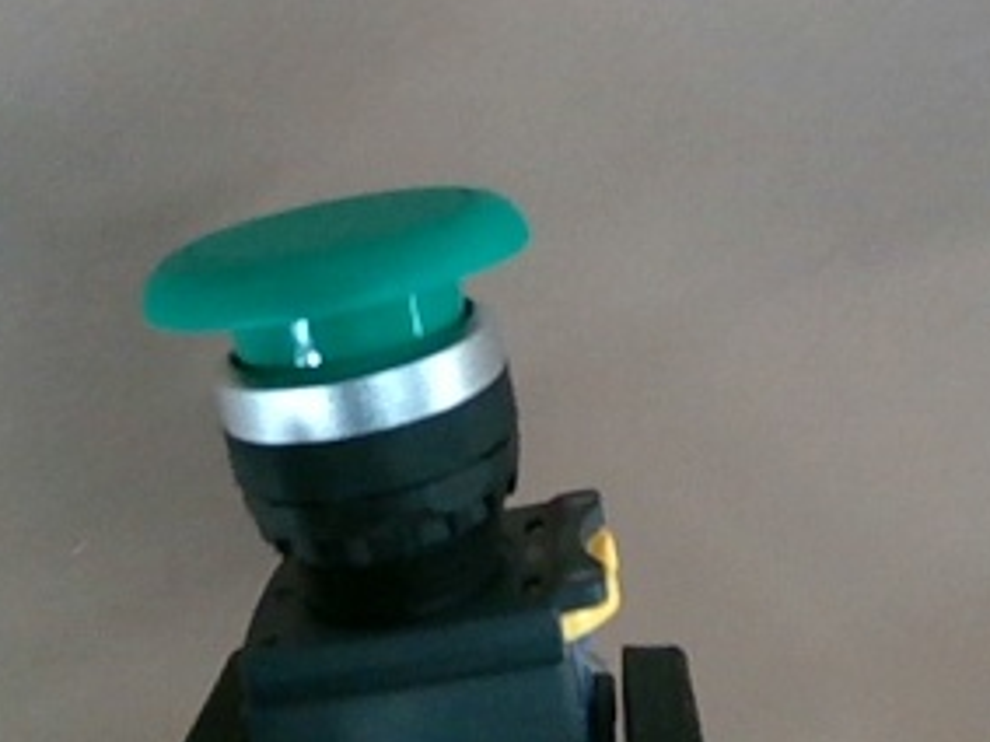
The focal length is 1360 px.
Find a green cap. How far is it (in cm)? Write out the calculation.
Location: (330, 288)
Opposite edges: (153, 325), (514, 253)
Apparent size = √((514 - 153)² + (325 - 253)²) = 368 px
Physical size ≈ 3.7 cm
Distance from the camera = focal length × physical size / apparent size = 1360 × 3.7 / 368 = 13.7 cm
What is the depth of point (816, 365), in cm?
27.3
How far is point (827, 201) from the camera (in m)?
0.26
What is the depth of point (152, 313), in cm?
13.9
